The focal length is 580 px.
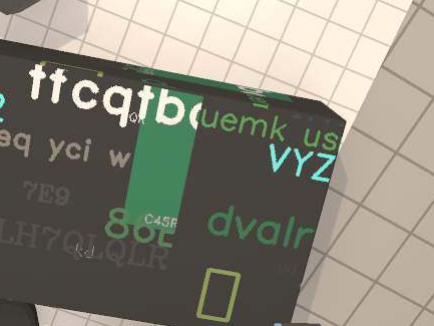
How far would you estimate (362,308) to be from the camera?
0.269 m

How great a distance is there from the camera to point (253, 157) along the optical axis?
0.204 meters

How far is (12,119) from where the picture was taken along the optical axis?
0.633 feet

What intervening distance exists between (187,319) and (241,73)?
9.7 centimetres

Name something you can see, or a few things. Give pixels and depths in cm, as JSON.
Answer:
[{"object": "box", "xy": [128, 189], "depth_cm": 20.4}]

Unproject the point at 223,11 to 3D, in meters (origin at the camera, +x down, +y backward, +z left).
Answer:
(-0.059, -0.224, -0.002)

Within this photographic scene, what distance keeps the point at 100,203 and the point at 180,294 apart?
0.046 m

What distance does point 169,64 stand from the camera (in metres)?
0.228

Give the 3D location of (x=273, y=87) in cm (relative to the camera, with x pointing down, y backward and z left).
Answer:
(-3.0, -23.5, -2.2)

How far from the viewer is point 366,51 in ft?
0.765

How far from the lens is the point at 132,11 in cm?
22.1

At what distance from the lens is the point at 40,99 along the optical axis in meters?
0.192

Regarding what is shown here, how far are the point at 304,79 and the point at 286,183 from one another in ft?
0.162

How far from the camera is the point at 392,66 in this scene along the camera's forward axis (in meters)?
0.237
